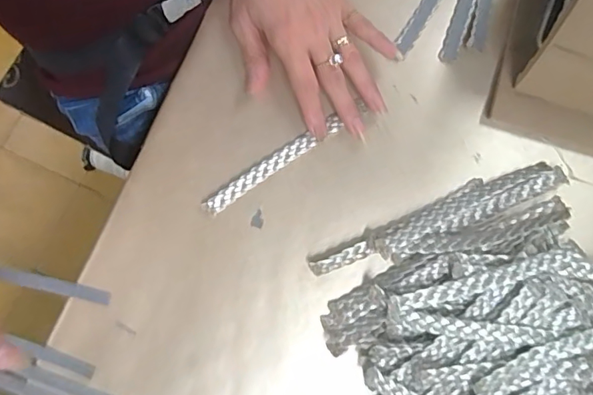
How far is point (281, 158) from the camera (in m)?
0.36
